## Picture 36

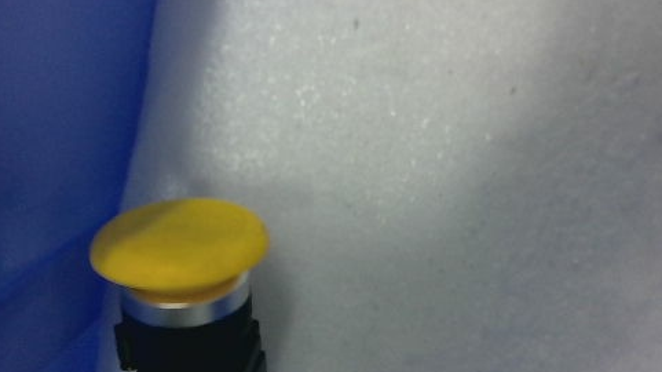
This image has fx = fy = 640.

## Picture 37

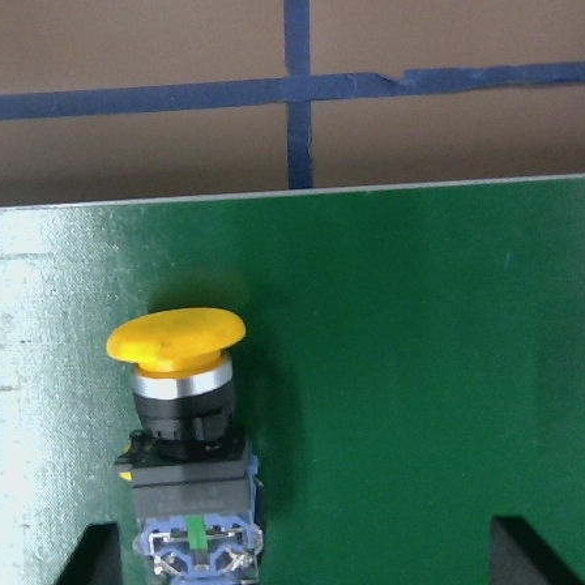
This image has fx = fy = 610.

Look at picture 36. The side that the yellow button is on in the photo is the left.
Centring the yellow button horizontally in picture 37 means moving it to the right.
